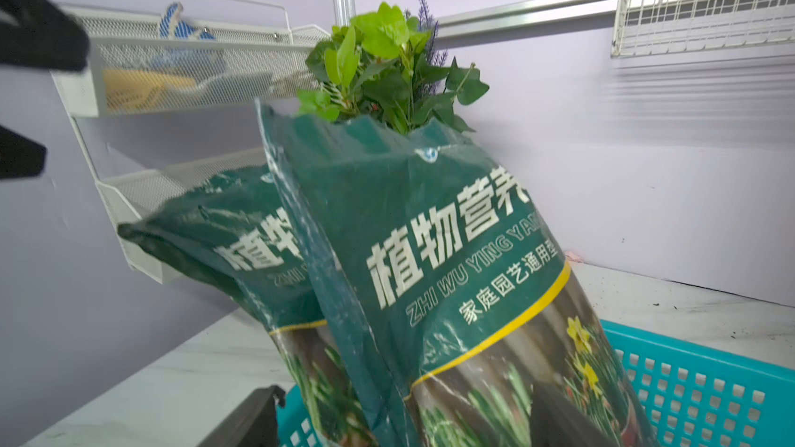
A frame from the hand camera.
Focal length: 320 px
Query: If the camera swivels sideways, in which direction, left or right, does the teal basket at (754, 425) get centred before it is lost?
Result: right
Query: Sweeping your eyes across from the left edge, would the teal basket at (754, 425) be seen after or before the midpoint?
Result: after
